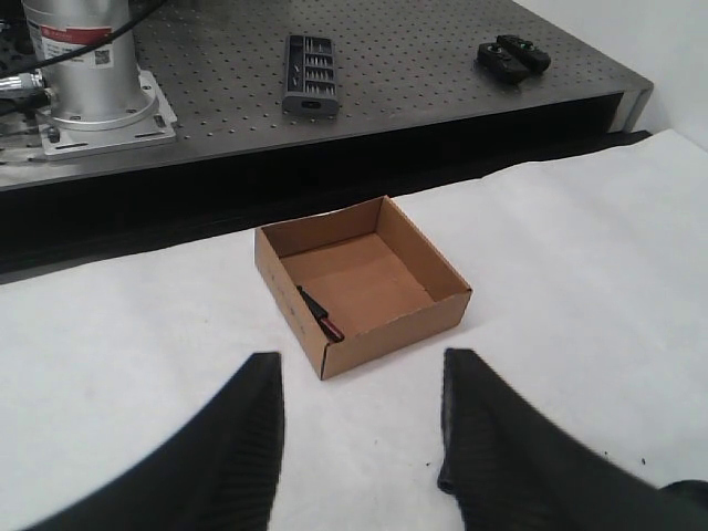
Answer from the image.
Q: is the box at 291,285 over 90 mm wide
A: Yes
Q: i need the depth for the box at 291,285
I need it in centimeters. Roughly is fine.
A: 46 cm
